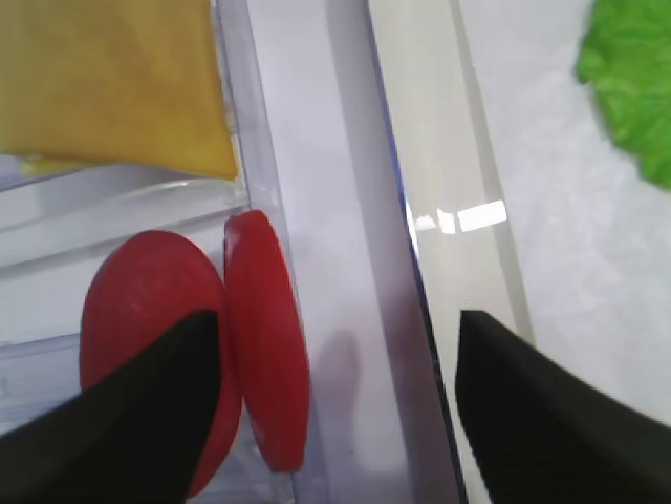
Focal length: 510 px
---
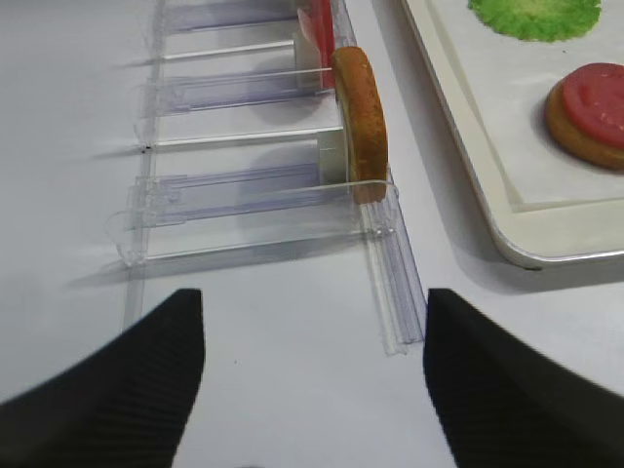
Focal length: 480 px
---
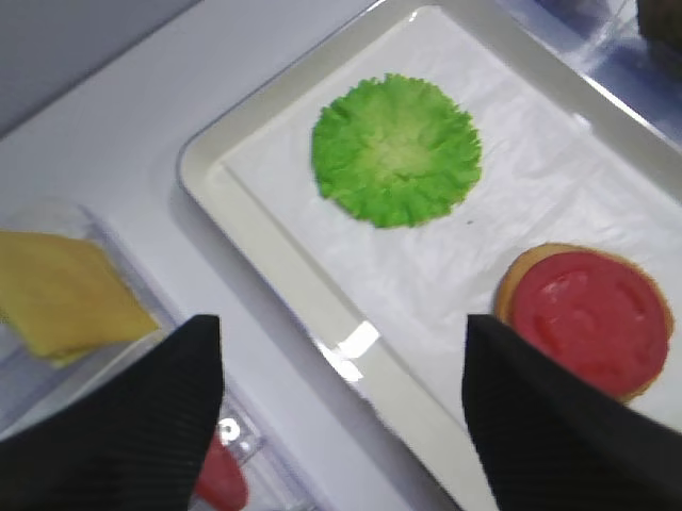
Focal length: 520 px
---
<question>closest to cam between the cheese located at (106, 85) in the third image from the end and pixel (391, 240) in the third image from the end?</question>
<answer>the cheese located at (106, 85) in the third image from the end</answer>
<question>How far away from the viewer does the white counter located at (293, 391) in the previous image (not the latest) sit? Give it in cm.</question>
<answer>26.9 centimetres</answer>
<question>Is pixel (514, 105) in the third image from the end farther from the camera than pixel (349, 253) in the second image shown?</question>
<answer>nope</answer>
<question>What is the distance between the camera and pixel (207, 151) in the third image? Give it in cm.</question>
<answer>35.2 centimetres</answer>
